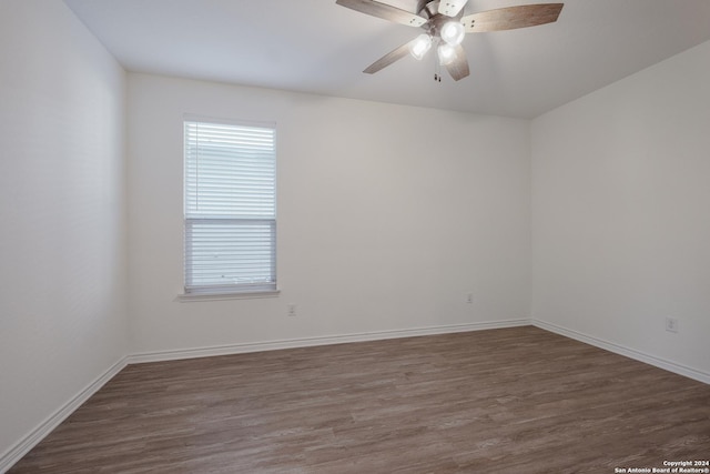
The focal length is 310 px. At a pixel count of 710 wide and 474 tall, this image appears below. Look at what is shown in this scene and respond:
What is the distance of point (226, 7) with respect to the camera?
6.55 feet

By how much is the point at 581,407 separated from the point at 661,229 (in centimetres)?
181

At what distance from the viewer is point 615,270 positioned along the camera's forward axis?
3090 mm

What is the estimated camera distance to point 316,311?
130 inches

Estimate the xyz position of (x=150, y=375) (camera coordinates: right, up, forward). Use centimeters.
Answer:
(-172, -116, 258)

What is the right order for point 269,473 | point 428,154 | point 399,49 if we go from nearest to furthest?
1. point 269,473
2. point 399,49
3. point 428,154

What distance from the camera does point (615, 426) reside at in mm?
1868

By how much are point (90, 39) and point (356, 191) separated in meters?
2.46

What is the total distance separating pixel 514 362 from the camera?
2832mm

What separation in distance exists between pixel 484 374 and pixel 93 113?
3703mm

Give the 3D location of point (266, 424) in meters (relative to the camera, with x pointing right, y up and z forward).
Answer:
(-0.55, -1.17, 1.92)

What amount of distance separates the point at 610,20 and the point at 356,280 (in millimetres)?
2940

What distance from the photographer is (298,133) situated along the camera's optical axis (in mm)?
3229

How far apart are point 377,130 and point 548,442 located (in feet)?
10.0

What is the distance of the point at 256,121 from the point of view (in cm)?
311

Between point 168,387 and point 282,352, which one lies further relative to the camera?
point 282,352

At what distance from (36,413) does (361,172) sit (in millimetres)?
3047

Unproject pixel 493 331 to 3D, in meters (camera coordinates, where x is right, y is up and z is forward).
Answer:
(1.70, -1.16, 3.78)

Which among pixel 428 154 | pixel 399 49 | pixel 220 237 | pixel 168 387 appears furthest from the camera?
pixel 428 154

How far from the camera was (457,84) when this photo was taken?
3041mm

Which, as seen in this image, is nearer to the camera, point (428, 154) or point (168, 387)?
point (168, 387)

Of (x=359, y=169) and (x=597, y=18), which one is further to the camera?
(x=359, y=169)

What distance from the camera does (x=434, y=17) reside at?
1.87 meters
